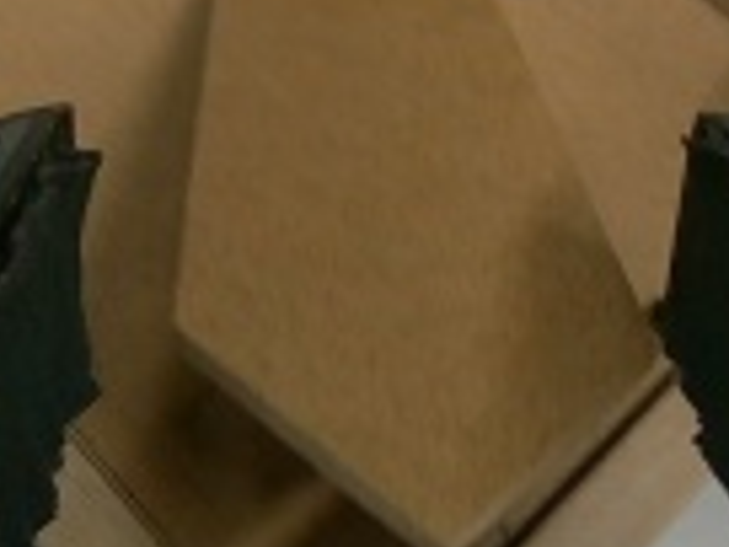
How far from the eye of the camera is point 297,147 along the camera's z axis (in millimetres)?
118

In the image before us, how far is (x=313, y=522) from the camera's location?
0.400 ft

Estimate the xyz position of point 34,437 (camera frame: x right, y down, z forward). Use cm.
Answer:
(-2.4, 1.2, 8.3)

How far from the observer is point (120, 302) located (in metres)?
0.13

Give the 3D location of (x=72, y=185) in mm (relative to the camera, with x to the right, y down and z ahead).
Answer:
(-23, -7, 90)

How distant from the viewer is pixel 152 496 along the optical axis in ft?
0.39

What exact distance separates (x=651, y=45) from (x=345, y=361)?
0.08 metres

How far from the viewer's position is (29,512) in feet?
0.27

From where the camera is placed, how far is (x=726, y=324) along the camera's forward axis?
0.297 ft

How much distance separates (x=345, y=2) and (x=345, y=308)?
1.89 inches

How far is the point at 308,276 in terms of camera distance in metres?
0.11

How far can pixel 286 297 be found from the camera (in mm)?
105

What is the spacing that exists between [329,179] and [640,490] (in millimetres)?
48

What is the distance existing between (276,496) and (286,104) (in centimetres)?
4.1

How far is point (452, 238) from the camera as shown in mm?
112

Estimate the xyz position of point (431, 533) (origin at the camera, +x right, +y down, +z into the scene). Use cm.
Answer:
(0.5, 2.0, 9.2)
